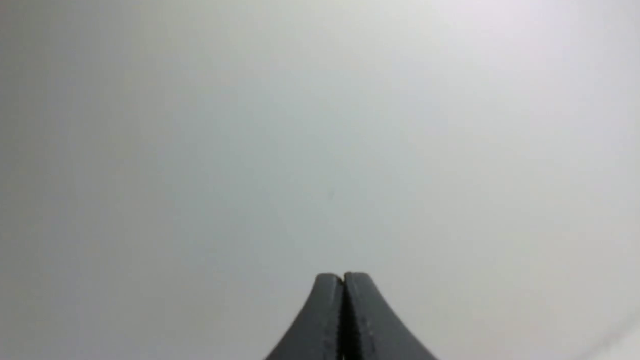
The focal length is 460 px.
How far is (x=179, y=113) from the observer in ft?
0.978

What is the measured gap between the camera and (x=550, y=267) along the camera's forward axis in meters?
0.329

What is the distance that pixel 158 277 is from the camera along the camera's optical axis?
0.293 metres

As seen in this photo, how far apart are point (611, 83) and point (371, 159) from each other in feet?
0.618

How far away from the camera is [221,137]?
0.301 m

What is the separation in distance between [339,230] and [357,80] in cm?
10.3

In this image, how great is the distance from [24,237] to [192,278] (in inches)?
4.10

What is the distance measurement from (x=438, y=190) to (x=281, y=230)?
11.2 cm

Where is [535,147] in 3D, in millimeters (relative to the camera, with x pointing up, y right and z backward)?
(23, 155, -329)

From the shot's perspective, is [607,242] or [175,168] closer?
[175,168]

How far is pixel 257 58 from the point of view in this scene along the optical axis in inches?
12.04

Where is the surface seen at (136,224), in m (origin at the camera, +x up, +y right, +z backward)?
(-0.028, -0.116, -0.293)

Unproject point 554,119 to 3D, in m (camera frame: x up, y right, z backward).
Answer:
(0.044, 0.169, -0.331)

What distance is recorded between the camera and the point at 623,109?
0.336 metres

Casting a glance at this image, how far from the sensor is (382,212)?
0.313 metres

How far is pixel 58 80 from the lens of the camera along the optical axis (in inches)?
11.39

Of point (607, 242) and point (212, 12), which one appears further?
point (607, 242)

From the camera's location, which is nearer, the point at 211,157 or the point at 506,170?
the point at 211,157

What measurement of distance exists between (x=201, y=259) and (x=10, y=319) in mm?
119

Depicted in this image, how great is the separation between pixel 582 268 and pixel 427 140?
149mm

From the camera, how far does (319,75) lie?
1.020 feet
